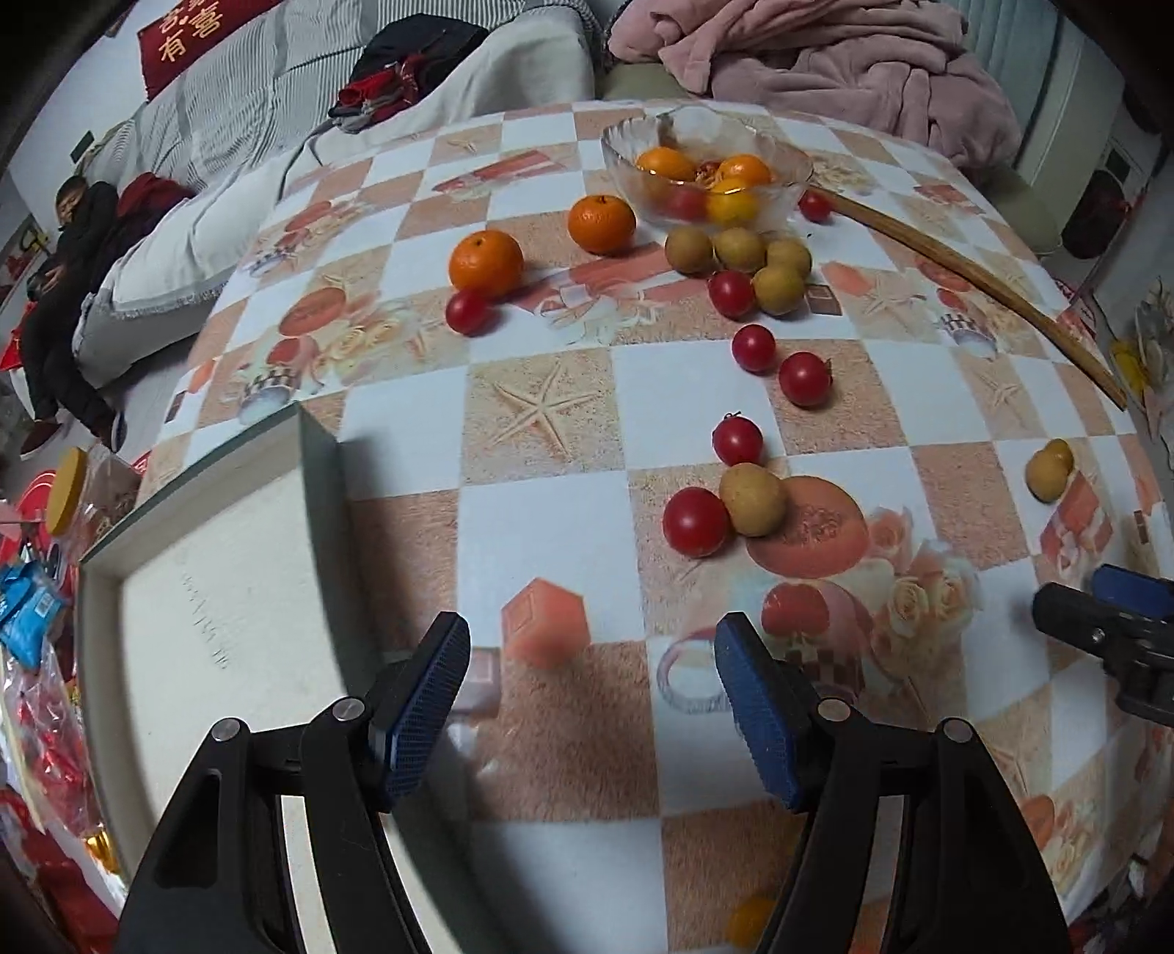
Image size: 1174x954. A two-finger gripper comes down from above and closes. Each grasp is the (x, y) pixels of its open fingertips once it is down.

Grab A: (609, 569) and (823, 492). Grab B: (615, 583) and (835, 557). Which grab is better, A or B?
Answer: A

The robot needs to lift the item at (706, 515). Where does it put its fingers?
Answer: [[699, 460], [743, 578]]

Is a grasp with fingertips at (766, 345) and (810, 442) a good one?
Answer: No

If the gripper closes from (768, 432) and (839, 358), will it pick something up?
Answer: Yes

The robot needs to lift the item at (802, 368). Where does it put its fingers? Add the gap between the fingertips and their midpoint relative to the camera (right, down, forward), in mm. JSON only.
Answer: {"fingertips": [[795, 338], [819, 451]], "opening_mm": 61, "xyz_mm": [93, -49, 176]}

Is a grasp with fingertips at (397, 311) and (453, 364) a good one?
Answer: No

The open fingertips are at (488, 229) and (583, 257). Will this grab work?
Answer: No

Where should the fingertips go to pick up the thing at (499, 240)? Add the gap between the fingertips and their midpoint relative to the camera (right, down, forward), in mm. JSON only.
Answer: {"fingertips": [[441, 279], [519, 304]], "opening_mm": 55, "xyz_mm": [-58, -108, 208]}

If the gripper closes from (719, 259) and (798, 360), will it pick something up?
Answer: No

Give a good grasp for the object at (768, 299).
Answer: [[667, 301], [831, 303]]

